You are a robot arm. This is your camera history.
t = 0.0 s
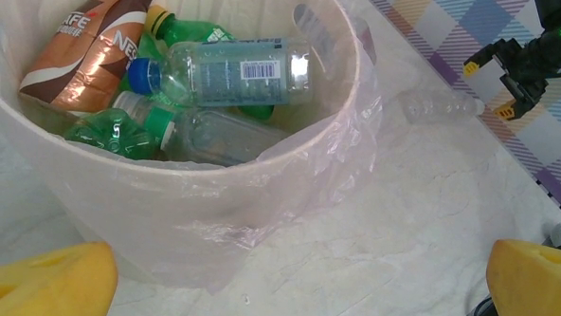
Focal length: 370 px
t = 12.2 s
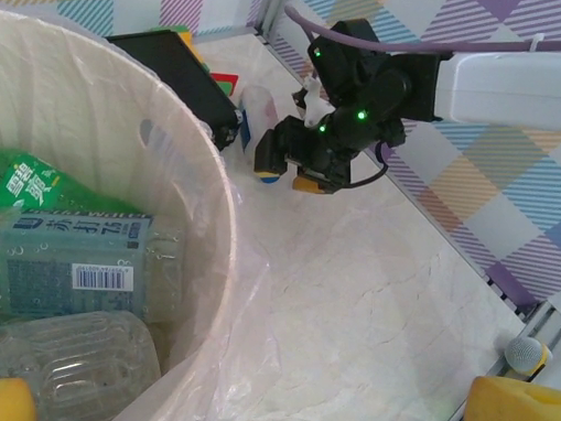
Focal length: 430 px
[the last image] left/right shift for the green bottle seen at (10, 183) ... left 15.2 centimetres
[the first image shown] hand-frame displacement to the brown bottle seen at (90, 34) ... left 15.9 centimetres, then up 0.8 centimetres, then forward 21.6 centimetres
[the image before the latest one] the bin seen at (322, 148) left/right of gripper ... right
